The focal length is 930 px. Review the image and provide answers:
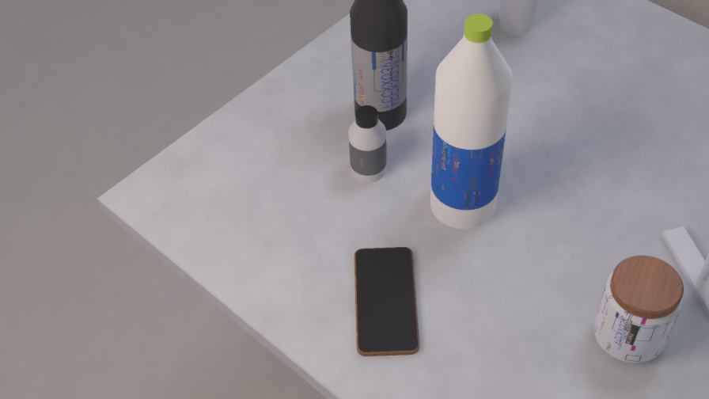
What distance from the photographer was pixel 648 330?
1.024 m

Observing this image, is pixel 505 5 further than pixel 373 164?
Yes

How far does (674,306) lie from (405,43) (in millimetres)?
486

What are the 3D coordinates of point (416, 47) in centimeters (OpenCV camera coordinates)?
(9.7, -23.7, 144.8)

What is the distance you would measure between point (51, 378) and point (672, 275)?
1587 mm

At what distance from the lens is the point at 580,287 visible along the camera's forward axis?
45.50 inches

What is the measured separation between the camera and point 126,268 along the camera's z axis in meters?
2.355

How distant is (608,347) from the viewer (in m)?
1.081

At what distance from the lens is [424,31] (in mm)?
1471

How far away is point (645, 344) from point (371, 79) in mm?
495

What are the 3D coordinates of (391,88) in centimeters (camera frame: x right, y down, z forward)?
(5.1, -15.3, 127.5)

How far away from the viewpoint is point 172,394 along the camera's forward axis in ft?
6.976

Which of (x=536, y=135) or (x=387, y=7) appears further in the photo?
(x=536, y=135)

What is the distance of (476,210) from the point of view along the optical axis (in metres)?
1.192

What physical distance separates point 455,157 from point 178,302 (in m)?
1.329

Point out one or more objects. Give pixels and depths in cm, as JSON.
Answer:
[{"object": "jar", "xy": [638, 309], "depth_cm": 100.6}, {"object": "phone", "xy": [385, 302], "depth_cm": 114.3}, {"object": "bottle", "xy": [367, 146], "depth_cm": 121.8}]

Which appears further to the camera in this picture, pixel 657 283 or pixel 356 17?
pixel 356 17

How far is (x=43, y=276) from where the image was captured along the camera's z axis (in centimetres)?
234.9
